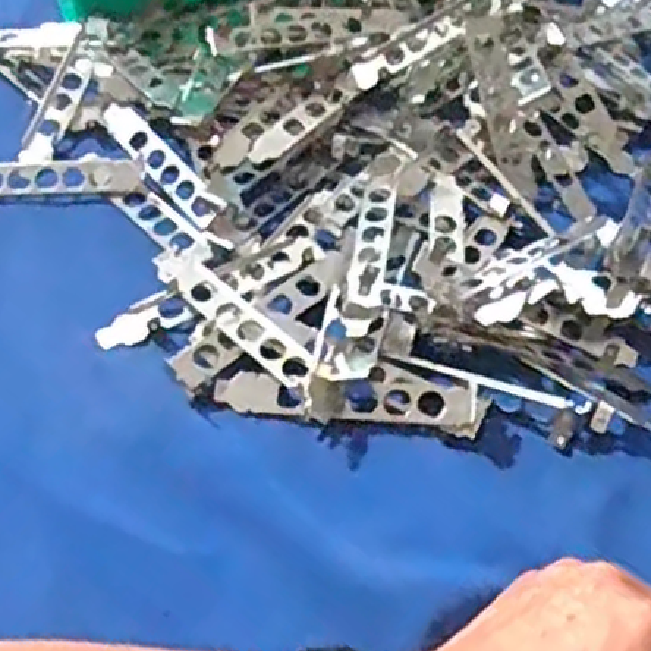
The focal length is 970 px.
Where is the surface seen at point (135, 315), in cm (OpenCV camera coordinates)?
(-9.4, -0.5, 48.7)

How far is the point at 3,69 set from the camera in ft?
2.02

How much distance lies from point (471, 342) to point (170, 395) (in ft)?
0.47

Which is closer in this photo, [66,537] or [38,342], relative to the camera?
[66,537]

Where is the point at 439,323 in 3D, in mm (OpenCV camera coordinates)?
(56, -1, 473)

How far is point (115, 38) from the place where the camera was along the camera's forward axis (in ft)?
1.99

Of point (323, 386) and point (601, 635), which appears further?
point (323, 386)

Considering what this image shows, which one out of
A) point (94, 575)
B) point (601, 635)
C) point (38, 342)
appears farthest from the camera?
point (38, 342)

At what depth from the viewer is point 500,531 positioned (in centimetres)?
42.8

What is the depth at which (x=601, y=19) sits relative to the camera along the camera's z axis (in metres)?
0.63

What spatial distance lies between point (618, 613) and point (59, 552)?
228 millimetres

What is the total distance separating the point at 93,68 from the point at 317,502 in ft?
1.07

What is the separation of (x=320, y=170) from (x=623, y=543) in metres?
0.27

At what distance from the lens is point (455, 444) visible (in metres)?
0.45

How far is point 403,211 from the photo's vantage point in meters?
0.52

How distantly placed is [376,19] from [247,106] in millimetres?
98

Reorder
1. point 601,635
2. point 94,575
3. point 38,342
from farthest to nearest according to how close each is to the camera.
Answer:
point 38,342 > point 94,575 > point 601,635

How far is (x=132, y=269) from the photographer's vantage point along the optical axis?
1.654 feet

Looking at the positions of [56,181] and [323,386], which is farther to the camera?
[56,181]

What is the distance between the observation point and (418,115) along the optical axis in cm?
57.3

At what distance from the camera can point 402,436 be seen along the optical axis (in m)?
0.45

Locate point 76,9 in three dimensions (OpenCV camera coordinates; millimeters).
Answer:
(-165, -210, 634)
